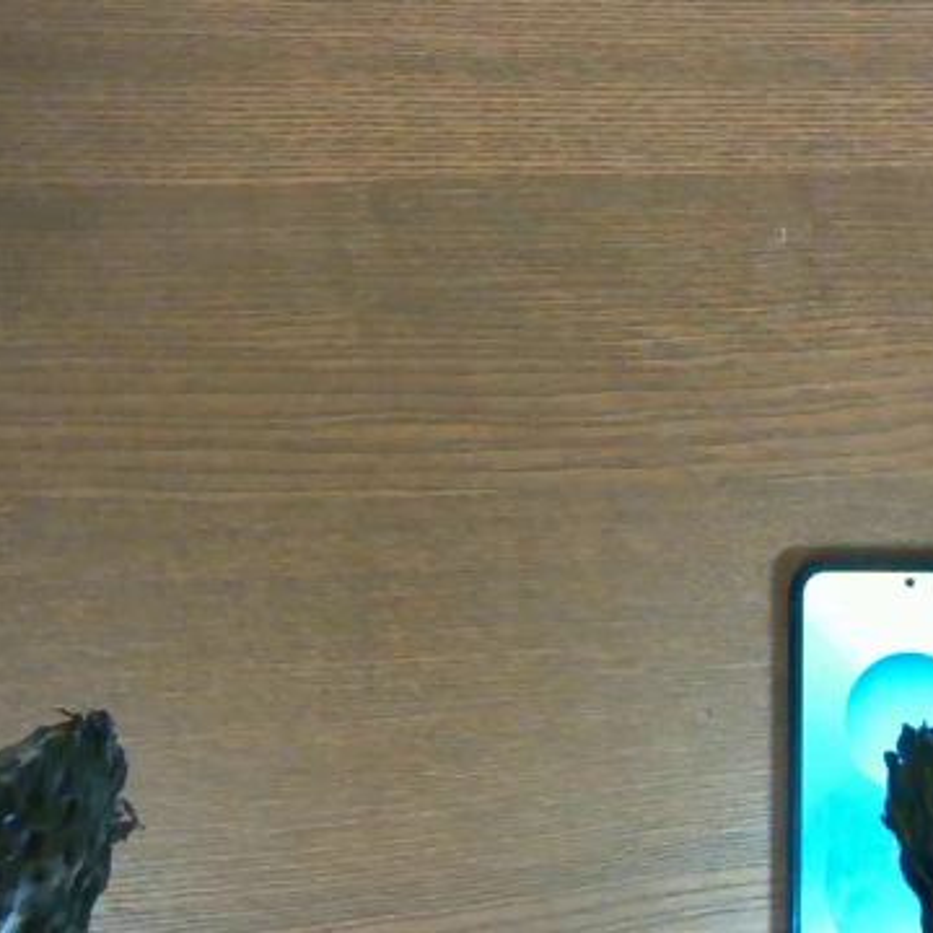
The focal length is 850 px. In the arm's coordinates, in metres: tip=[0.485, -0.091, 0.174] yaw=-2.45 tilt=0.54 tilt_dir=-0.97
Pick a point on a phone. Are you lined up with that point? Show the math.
Phone: pixel (908, 631)
Where the gripper would land: (485, 617)
Offset right in the picture ≈ 0.140 m
Offset up in the picture ≈ -0.004 m
Picture right, in the arm's axes = (cos(yaw), sin(yaw)) = (cos(-2.45), sin(-2.45)) = (-0.770, -0.638)
Picture up, in the arm's axes = (-sin(yaw), cos(yaw)) = (0.638, -0.770)
Move = offset right × picture right + offset up × picture up = 0.140 × (-0.770, -0.638) + (-0.004) × (0.638, -0.770) = (-0.110, -0.086) m
Target = tip + move = (0.485, -0.091) + (-0.110, -0.086) = (0.375, -0.177) m
Length of the move = √((-0.110)² + (-0.086)²) = 0.140 m
Lined up (within 0.02 m)? 0.140 ≥ 0.02, so no
